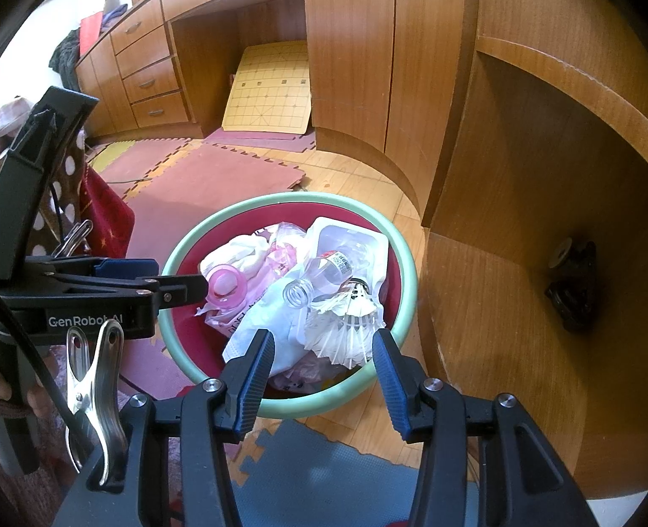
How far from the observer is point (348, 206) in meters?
0.279

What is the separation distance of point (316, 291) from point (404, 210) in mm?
525

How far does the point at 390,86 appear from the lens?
46.8 cm

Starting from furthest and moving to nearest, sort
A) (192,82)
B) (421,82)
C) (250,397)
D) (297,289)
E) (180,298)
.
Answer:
(192,82)
(421,82)
(297,289)
(180,298)
(250,397)

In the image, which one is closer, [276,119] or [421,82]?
[421,82]

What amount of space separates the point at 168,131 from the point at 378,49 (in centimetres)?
115.1

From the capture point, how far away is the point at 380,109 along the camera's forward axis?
53.8 cm

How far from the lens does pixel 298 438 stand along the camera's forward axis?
34.4 centimetres

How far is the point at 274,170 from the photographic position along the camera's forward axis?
2.415 feet

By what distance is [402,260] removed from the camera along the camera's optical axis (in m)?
0.223

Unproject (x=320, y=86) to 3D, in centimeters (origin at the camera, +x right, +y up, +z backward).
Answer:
(-0.7, 51.9, -62.7)

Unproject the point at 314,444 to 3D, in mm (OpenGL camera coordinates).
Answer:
(-13, -287, -338)

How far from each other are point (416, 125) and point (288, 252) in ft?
1.259

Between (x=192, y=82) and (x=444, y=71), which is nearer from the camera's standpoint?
(x=444, y=71)

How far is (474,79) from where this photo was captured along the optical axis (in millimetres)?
209

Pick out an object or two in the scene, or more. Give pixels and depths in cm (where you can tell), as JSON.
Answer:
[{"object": "blue mat", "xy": [319, 479], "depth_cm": 30.0}, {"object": "pink ring lid", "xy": [225, 285]}, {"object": "clear bottle", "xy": [319, 276]}]

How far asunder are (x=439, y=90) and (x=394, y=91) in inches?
8.03

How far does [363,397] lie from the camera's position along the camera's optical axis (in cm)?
38.1
